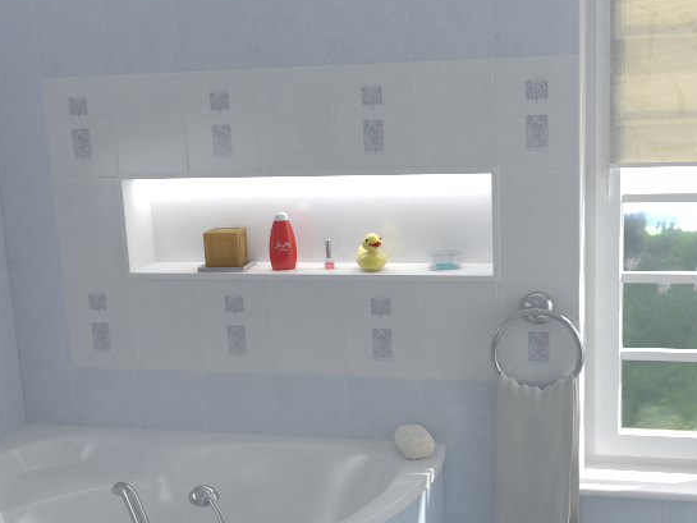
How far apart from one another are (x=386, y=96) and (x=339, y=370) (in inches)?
35.5

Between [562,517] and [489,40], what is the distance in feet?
4.87

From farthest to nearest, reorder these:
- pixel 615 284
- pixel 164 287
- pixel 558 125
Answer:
pixel 164 287, pixel 615 284, pixel 558 125

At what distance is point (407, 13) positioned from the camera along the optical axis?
3.46m

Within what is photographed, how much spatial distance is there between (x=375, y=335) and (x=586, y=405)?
0.74 m

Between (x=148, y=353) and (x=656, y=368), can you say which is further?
(x=148, y=353)

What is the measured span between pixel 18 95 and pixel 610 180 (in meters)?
1.98

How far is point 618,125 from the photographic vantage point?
11.5 ft

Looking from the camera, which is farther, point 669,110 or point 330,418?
point 330,418

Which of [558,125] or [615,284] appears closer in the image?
[558,125]

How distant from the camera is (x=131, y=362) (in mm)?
3940

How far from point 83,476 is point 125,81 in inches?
51.9

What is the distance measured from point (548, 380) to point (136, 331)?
141 centimetres

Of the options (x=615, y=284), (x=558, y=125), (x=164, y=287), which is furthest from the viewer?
(x=164, y=287)

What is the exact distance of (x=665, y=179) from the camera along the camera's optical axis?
11.6 feet

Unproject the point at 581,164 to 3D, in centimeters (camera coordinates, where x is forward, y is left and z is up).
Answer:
(343, -70, 29)

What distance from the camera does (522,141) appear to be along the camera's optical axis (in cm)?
343

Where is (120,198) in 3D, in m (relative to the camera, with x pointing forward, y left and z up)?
(3.83, 0.76, 0.21)

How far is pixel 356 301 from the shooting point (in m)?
3.67

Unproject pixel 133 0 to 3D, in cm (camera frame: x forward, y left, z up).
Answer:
(370, 69, 83)

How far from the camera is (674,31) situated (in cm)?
342

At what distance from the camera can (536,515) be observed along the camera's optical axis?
11.7ft

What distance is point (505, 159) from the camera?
3.45 metres
